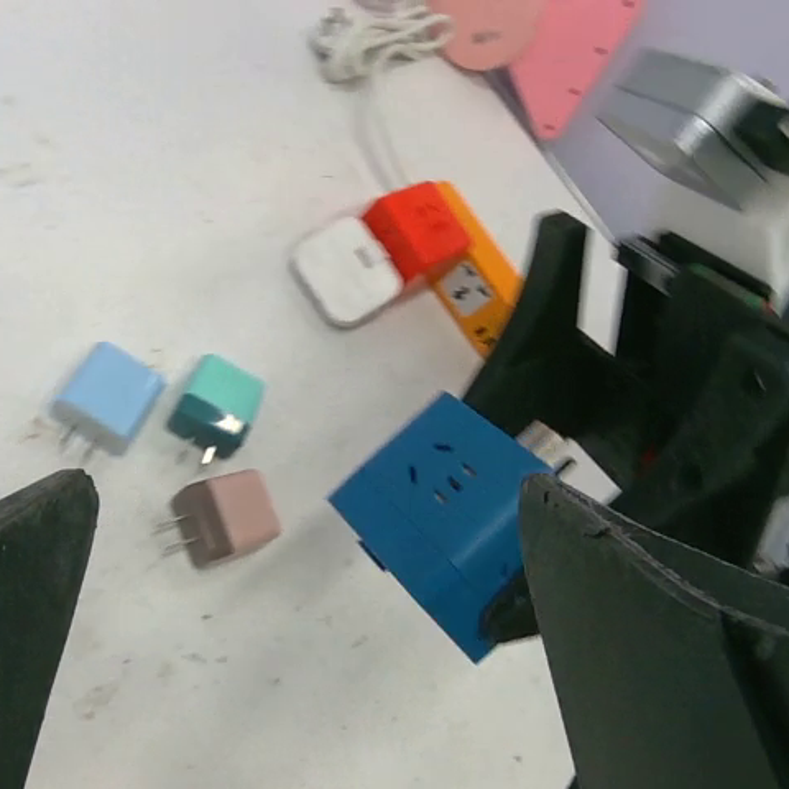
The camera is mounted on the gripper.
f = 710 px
How should the blue cubic plastic socket near (426, 502) be displaced, using the camera's left/right, up/down and forward/back directions, so that it sits where the teal plug near (217, 406) is?
Left by 9.2 centimeters; up by 3.0 centimeters; forward by 15.7 centimeters.

In the camera's frame, what displacement brings the blue cubic plastic socket near (426, 502) to where the blue cube near (107, 398) is? Give left/right, up/down and forward/back.
Left by 14.3 centimeters; up by 3.5 centimeters; forward by 12.7 centimeters.

